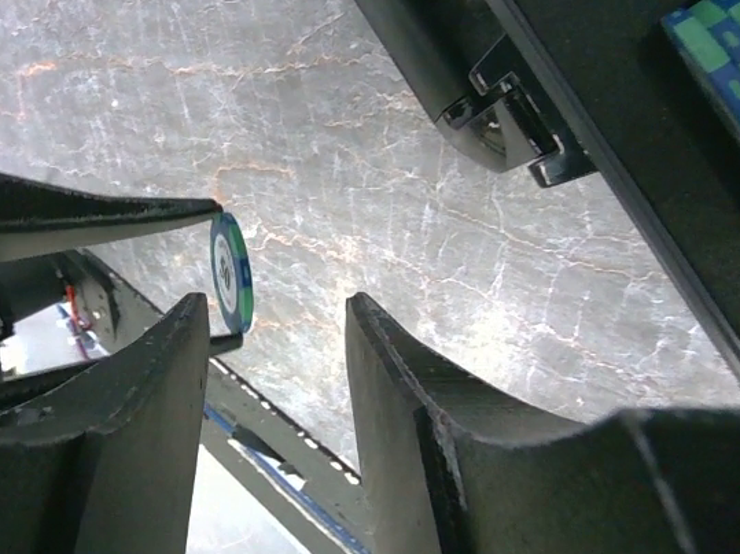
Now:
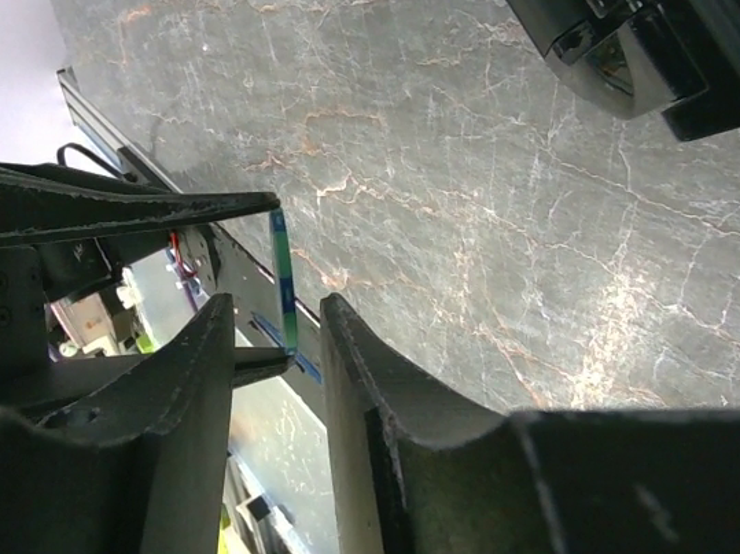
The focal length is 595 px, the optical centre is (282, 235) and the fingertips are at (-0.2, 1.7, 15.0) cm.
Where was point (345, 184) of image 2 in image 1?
[254, 232]
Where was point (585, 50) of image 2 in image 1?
[468, 118]
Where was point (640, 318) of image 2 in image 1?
[514, 338]
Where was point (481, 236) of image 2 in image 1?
[381, 275]
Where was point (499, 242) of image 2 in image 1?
[396, 279]
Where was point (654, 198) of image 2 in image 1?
[520, 236]
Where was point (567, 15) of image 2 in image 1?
[453, 91]
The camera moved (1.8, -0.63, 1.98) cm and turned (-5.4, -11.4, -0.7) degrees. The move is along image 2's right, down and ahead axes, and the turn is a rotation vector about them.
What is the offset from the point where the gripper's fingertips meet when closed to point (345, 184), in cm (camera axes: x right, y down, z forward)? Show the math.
Same point in image 1: (254, 232)
Lens distortion: small
With the camera's turn undone = (254, 232) rotated by (5.4, 11.4, 0.7) degrees = (374, 176)
Disparity in x = 374 − 345 = 29 px
Pixels from centre = 374 − 282 = 92 px
Depth = (focal length × move right − pixels from centre × move ahead) ÷ disparity = (595 × 1.8 − 92 × 1.98) ÷ 29 = (1071 − 182.16) ÷ 29 = 888.84 ÷ 29 = 30.6 cm
Right of the camera = (x − centre x) × depth ÷ focal length = (345 − 282) × 30.6 ÷ 595 = 3.2 cm
Down from the camera = (y − centre y) × depth ÷ focal length = (184 − 235) × 30.6 ÷ 595 = -2.6 cm
Offset = (right, down, depth) − fingertips = (3.2, -2.6, 30.6) − (-0.2, 1.7, 15.0) = (3.4, -4.3, 15.6) cm
Between the fingers? no
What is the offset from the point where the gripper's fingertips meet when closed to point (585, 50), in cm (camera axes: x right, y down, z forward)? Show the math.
Same point in image 1: (468, 118)
Lens distortion: small
With the camera's turn undone = (468, 118) rotated by (5.4, 11.4, 0.7) degrees = (617, 48)
Disparity in x = 617 − 585 = 32 px
Pixels from centre = 617 − 282 = 335 px
Depth = (focal length × move right − pixels from centre × move ahead) ÷ disparity = (595 × 1.8 − 335 × 1.98) ÷ 32 = (1071 − 663.3) ÷ 32 = 407.7 ÷ 32 = 12.7 cm
Right of the camera = (x − centre x) × depth ÷ focal length = (585 − 282) × 12.7 ÷ 595 = 6.5 cm
Down from the camera = (y − centre y) × depth ÷ focal length = (50 − 235) × 12.7 ÷ 595 = -3.9 cm
Offset = (right, down, depth) − fingertips = (6.5, -3.9, 12.7) − (-0.2, 1.7, 15.0) = (6.7, -5.6, -2.3) cm
Between the fingers? no
